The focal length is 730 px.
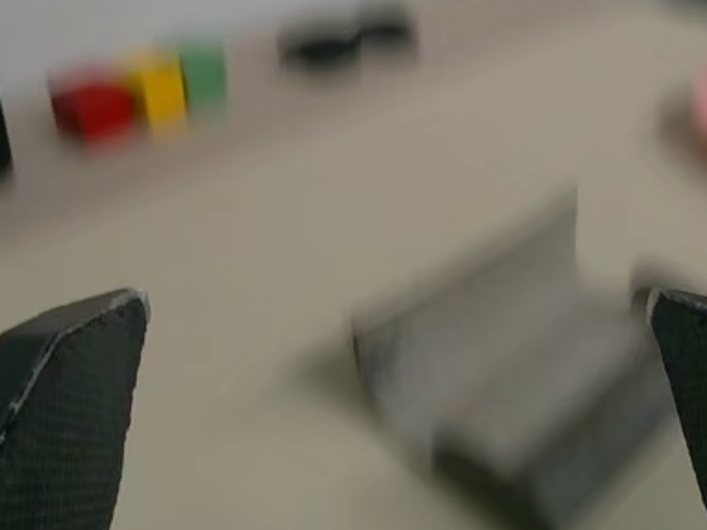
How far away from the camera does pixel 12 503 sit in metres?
0.063

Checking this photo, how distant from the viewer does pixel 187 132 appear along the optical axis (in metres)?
0.500

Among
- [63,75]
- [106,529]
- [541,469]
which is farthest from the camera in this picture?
[63,75]

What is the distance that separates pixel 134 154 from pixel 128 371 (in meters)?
0.407

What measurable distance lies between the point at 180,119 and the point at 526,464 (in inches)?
14.09

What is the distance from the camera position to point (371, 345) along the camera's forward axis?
301 millimetres

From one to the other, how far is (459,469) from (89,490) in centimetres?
22.1

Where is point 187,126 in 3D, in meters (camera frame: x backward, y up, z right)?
(-0.507, 0.097, -0.116)

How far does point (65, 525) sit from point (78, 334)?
0.064 ft

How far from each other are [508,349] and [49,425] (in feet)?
0.941

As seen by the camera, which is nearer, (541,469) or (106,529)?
(106,529)

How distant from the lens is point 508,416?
0.304 metres

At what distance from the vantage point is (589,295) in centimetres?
37.1

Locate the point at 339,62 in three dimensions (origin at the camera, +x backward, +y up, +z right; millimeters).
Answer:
(-602, 169, -12)

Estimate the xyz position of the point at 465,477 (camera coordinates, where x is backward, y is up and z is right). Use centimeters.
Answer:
(-28.1, -8.1, 4.3)

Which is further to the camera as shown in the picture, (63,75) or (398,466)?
(63,75)

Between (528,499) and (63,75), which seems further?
(63,75)

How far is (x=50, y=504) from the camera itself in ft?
0.229

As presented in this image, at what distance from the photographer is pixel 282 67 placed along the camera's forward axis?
0.593 m

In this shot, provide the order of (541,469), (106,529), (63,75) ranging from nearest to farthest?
(106,529) < (541,469) < (63,75)

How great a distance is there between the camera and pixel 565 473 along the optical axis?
25.5cm

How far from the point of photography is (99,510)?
8.4 centimetres

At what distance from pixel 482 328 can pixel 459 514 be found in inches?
3.85
